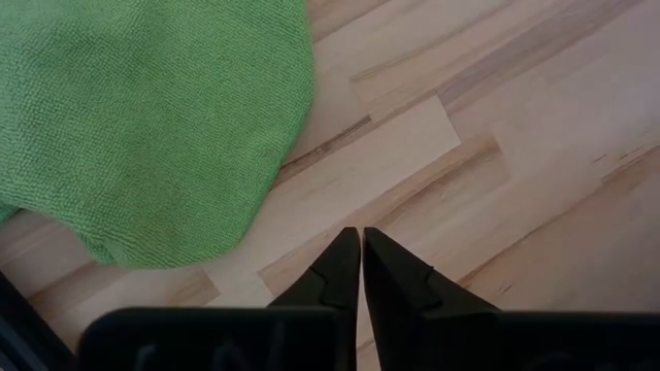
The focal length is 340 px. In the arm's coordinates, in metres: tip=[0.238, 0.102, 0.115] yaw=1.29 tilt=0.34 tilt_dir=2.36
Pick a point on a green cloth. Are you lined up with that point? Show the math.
Green cloth: at (144, 113)
Going straight down, the gripper lands at: (316, 206)
Error right in the picture ≈ -0.104 m
Error up in the picture ≈ 0.058 m
Picture right, in the arm's axes = (cos(yaw), sin(yaw)) = (cos(1.29), sin(1.29)) = (0.277, 0.961)
Picture up, in the arm's axes = (-sin(yaw), cos(yaw)) = (-0.961, 0.277)
Move = error right × picture right + error up × picture up = -0.104 × (0.277, 0.961) + 0.058 × (-0.961, 0.277) = (-0.085, -0.084) m
Goal = tip + move = (0.238, 0.102) + (-0.085, -0.084) = (0.153, 0.018) m
Length of the move = √((-0.085)² + (-0.084)²) = 0.120 m
Lined up (within 0.02 m)? 0.120 ≥ 0.02, so no
